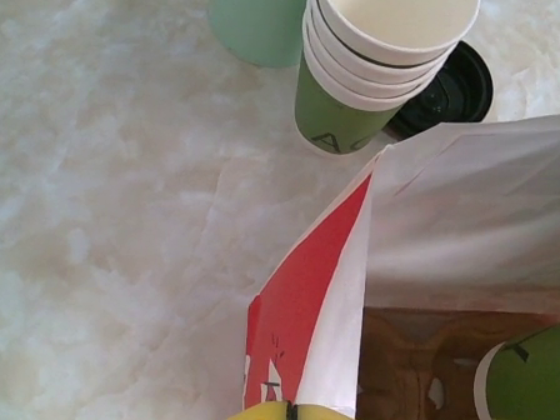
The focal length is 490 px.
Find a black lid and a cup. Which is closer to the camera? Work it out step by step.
Black lid: pixel (456, 96), depth ≈ 40.2 cm
Cup: pixel (399, 4), depth ≈ 29.8 cm
Depths: 29.8 < 40.2
Closer to the camera: cup
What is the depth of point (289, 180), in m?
0.385
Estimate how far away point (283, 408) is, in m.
0.088
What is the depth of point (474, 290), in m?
0.282
